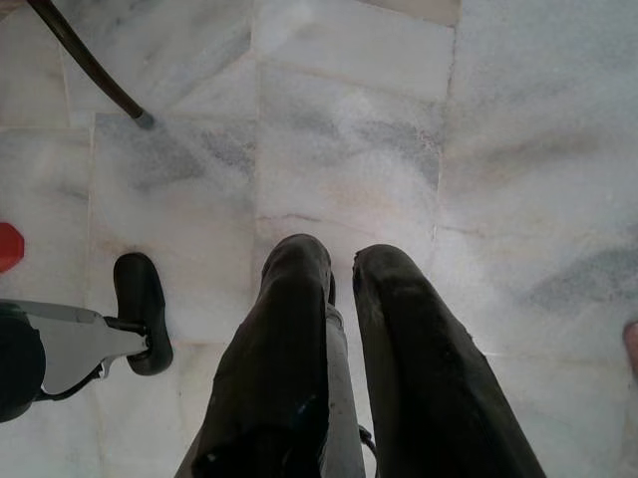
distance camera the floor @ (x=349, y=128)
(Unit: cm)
62.5
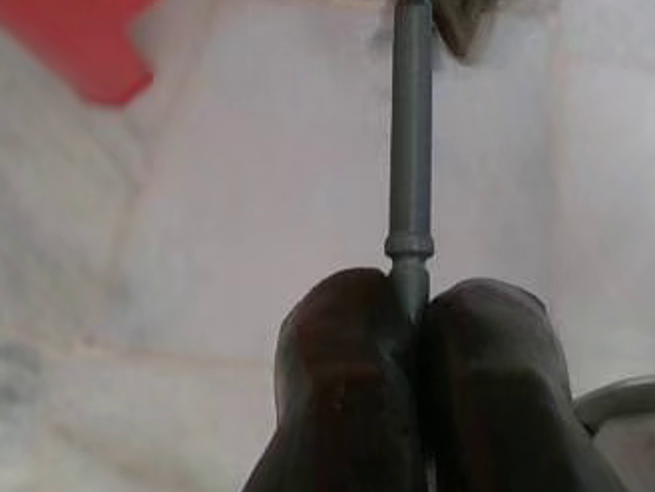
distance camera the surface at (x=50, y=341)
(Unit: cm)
68.0
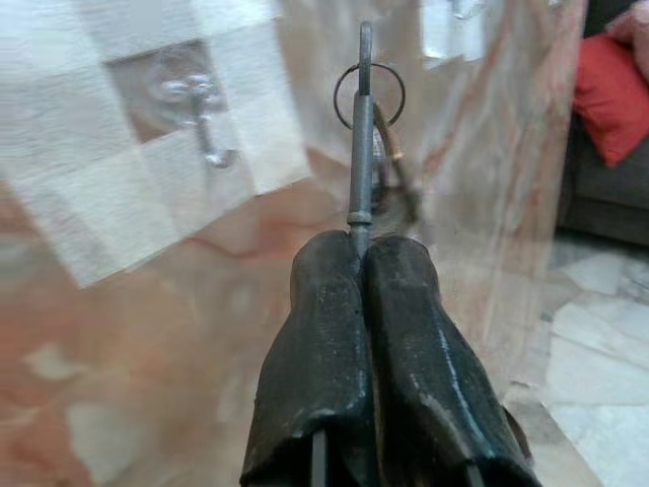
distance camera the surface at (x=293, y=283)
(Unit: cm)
8.4
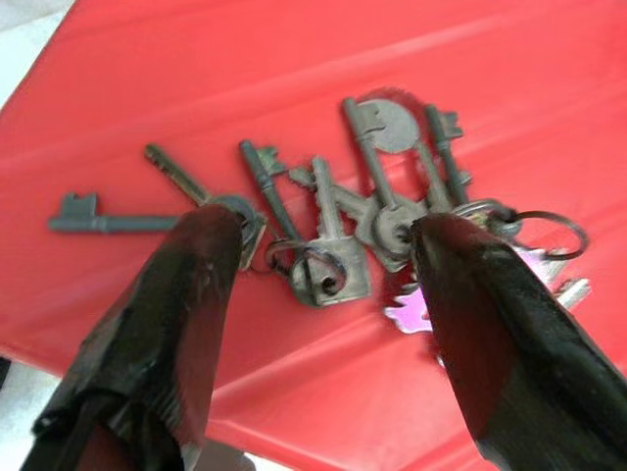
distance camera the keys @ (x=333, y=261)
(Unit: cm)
13.4
